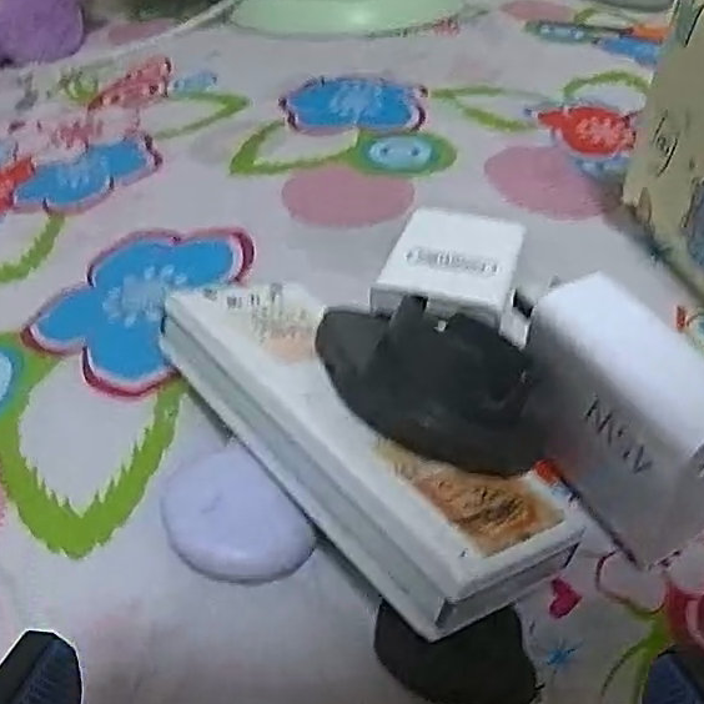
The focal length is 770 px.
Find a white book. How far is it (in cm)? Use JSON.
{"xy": [448, 547], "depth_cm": 14.6}
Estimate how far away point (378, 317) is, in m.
0.19
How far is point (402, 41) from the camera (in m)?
0.44
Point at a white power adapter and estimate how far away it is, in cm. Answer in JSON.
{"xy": [649, 428], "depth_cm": 15.4}
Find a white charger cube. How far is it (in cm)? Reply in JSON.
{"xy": [456, 259], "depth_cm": 22.4}
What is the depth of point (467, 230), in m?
0.23
